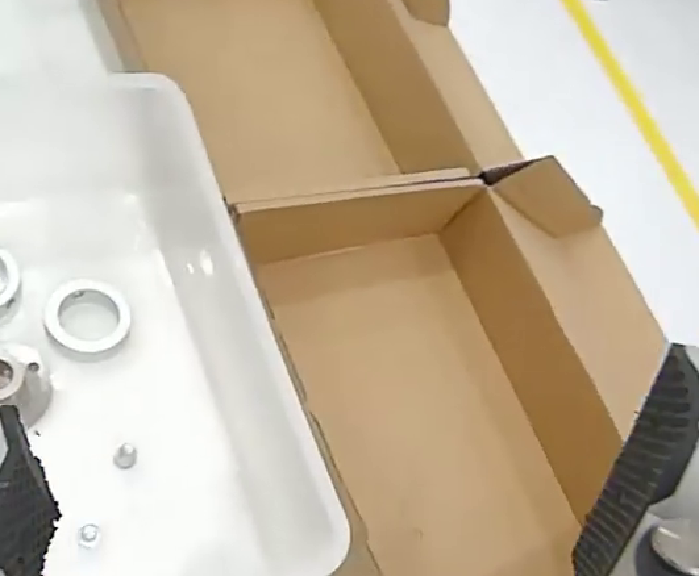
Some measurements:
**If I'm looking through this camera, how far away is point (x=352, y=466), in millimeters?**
415 millimeters

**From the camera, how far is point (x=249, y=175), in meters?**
0.503 meters

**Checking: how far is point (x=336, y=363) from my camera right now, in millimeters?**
450 millimeters

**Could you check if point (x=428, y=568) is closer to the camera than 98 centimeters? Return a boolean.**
True

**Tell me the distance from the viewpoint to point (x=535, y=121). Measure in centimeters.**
192.3 centimeters

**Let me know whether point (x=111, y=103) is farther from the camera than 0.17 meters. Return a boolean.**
True

